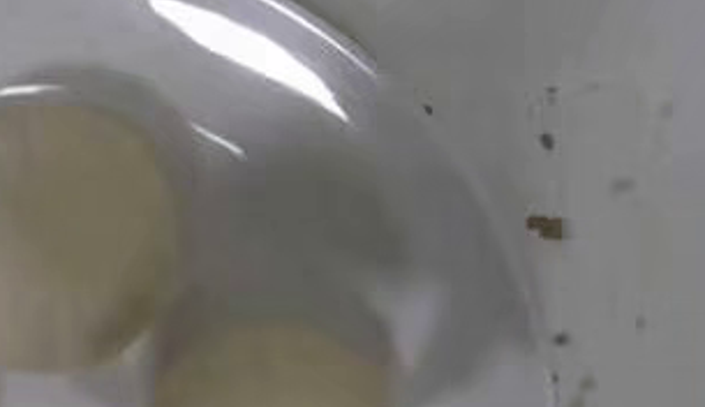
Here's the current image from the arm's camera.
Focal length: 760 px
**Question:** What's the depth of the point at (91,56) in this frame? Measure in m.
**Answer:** Roughly 0.221 m from the viewpoint.

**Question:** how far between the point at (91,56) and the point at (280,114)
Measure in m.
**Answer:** Best guess: 0.059 m.

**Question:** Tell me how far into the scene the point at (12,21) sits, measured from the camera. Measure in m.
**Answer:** Approximately 0.214 m.

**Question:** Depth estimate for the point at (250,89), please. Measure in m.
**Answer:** Depth: 0.232 m.

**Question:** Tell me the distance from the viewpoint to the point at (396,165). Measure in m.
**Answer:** Close to 0.241 m.

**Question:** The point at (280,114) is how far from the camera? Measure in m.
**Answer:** Maybe 0.235 m.

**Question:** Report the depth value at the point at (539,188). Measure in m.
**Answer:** The camera is 0.273 m from the point at (539,188).

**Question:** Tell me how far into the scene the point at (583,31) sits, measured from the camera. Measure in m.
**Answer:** Roughly 0.283 m.

